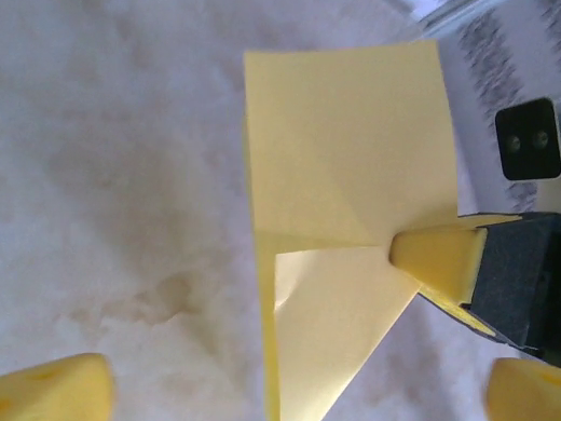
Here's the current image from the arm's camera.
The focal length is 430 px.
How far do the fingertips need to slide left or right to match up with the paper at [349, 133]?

Something like 2.4 cm to the right.

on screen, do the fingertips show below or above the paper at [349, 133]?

In the image, the fingertips are below the paper at [349, 133].

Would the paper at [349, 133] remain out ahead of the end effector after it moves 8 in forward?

no

